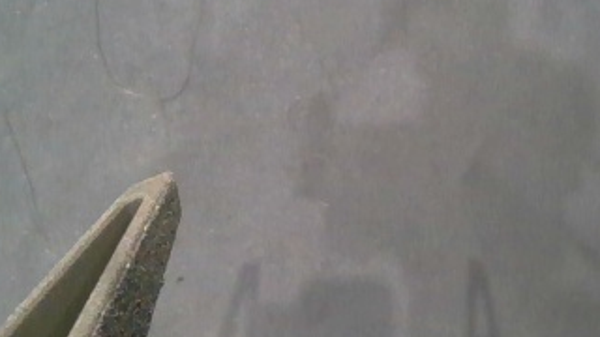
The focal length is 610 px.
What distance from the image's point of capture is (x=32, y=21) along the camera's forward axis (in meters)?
0.300

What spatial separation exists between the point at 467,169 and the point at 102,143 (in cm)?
16.8

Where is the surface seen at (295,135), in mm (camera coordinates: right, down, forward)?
(-1, -15, 285)

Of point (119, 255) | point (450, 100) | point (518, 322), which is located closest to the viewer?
point (119, 255)

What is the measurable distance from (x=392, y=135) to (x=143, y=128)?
11.5 centimetres

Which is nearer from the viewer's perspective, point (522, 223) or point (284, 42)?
point (522, 223)

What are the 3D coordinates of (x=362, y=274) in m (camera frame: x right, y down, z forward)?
(0.029, 0.048, 0.272)

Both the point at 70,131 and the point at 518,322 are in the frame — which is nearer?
the point at 518,322

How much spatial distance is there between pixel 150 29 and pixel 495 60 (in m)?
0.162

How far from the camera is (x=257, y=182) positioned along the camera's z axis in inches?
11.11

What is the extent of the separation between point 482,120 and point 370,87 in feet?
0.180

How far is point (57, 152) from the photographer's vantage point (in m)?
0.290

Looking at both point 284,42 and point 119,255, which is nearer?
point 119,255

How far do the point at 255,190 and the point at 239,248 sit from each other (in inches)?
1.08

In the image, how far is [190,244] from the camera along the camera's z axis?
0.916 ft

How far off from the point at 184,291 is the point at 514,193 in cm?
15.7

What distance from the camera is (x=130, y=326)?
0.099 m

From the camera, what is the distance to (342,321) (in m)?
0.269

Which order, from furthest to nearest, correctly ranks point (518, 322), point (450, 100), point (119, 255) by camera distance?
point (450, 100)
point (518, 322)
point (119, 255)

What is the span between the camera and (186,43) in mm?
295

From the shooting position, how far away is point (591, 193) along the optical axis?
27.2cm

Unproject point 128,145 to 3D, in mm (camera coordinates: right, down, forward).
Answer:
(-77, -10, 288)

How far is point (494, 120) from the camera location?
0.281 metres
